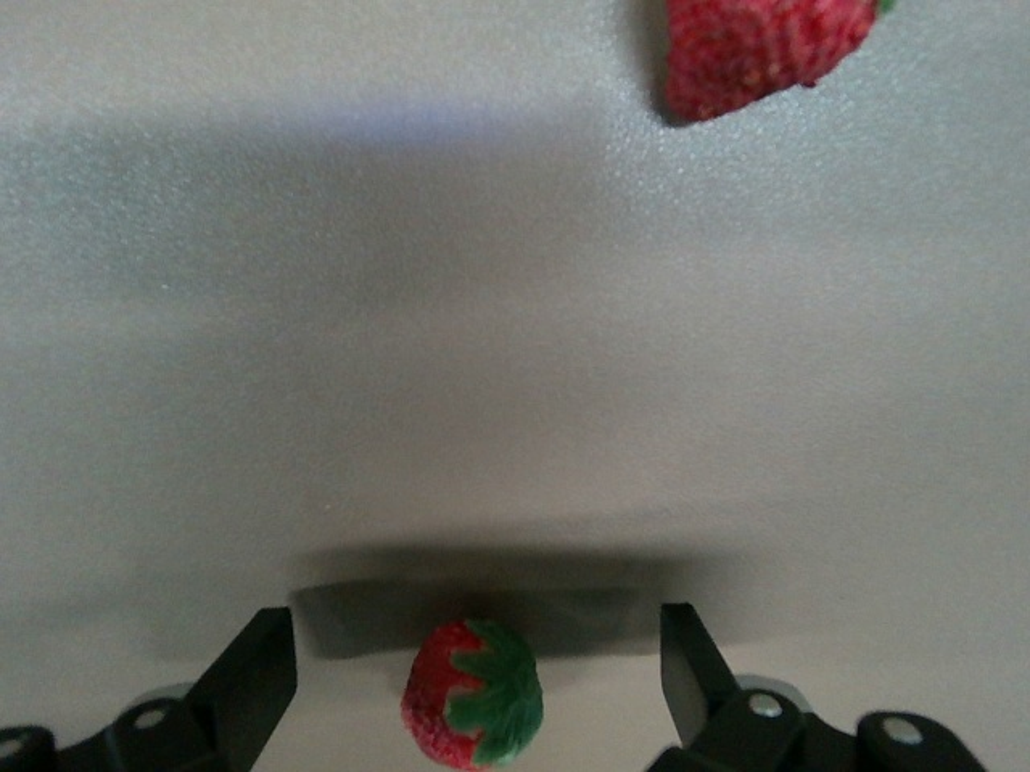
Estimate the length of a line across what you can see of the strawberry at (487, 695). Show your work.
Real span ~ 3.0 cm
Edge pixels: (404, 695), (541, 695)
Span in the image = 541 - 404 = 137 px
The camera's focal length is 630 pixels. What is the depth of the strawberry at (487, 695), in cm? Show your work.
Distance from the camera = focal length * real span / span in the image = 630 * 3.0 / 137 = 13.8 cm
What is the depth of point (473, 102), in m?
0.109
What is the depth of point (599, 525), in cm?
13.9
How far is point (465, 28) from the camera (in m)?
0.105
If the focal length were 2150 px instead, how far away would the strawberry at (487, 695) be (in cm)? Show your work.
Distance from the camera = focal length * real span / span in the image = 2150 * 3.0 / 137 = 47.1 cm
